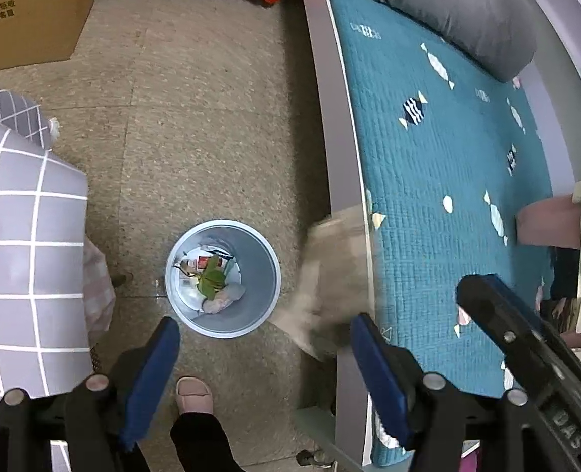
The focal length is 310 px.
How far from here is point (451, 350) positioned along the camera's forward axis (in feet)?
2.055

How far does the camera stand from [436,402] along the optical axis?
0.067 metres

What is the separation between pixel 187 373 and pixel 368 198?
0.679 meters

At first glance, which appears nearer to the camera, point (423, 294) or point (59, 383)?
point (59, 383)

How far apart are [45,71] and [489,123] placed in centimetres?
156.7

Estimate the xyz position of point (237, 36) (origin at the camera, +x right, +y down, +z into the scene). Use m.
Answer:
(-0.188, -0.779, 1.013)

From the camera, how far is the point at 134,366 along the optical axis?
0.077 meters

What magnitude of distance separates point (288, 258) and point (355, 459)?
24.30 inches

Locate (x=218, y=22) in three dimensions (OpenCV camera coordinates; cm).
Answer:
(-26.4, -84.9, 98.9)

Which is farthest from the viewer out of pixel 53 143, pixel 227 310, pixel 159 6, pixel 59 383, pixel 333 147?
pixel 159 6

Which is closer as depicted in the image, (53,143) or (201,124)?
(53,143)

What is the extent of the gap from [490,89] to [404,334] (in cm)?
103.8

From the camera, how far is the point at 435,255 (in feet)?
2.096

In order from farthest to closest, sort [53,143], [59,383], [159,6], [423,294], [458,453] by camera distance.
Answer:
[159,6]
[423,294]
[53,143]
[59,383]
[458,453]

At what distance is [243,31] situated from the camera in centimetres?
102.6

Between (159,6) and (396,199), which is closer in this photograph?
(396,199)

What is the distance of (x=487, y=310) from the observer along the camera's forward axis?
0.117 meters

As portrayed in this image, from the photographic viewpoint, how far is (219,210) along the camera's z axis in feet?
2.959

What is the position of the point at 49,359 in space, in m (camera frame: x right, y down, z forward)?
(-0.143, 0.074, 0.132)

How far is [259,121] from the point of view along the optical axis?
3.259 ft

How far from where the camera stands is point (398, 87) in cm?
68.9

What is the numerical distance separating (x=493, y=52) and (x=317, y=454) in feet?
5.212

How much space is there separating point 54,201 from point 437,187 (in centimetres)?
73.3
